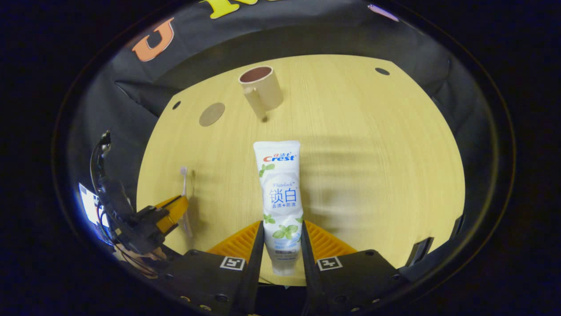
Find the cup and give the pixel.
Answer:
(260, 87)

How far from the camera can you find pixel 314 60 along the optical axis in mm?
379

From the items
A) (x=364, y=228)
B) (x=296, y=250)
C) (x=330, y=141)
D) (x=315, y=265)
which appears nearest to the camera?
(x=315, y=265)

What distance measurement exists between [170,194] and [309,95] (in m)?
0.483

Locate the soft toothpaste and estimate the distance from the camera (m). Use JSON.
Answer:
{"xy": [280, 194], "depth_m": 0.123}

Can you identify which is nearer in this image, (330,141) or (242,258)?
(242,258)

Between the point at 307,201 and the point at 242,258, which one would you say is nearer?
the point at 242,258

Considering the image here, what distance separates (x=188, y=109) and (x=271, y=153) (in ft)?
1.632

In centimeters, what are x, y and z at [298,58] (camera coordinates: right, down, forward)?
(6.3, -41.5, 40.4)

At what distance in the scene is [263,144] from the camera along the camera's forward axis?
5.47 inches

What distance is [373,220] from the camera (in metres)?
0.180

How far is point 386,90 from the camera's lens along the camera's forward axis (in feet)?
0.883

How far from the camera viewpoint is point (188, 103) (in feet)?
1.492

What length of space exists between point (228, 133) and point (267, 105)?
11.9 cm

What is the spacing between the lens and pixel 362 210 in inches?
7.59

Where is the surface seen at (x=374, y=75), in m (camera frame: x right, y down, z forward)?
(0.289, -0.296, 0.299)

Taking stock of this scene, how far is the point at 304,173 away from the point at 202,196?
9.07 inches

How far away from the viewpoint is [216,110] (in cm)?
37.2

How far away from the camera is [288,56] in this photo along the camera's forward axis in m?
0.443
